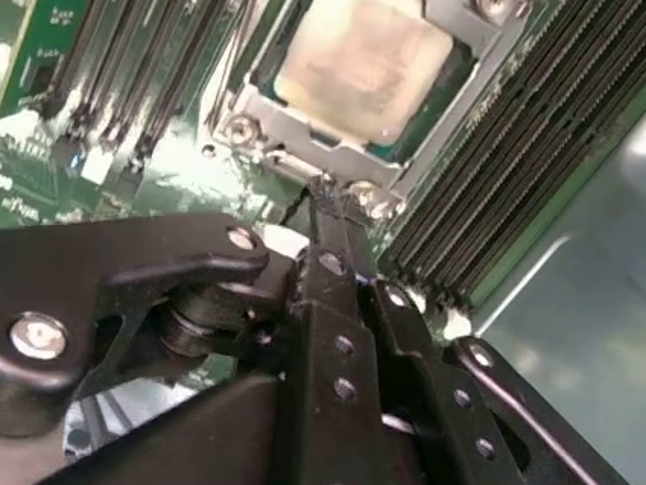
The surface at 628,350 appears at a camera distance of 0.17 m.
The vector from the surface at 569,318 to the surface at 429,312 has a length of 0.04 m.
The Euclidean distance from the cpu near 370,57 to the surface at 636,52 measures 0.08 m.
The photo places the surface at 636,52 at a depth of 0.19 m.
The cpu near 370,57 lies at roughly 0.18 m from the camera.
